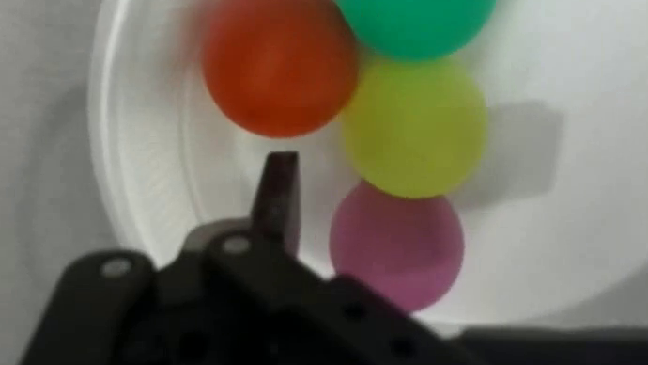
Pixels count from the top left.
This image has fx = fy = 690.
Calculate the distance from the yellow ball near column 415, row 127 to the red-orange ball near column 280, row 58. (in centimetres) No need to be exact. 4 centimetres
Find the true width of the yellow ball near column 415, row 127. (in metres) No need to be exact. 0.04 metres
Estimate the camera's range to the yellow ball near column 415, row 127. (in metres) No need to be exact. 0.17 metres
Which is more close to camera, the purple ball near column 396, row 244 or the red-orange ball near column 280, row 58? the red-orange ball
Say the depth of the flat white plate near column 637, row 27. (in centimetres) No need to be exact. 19 centimetres
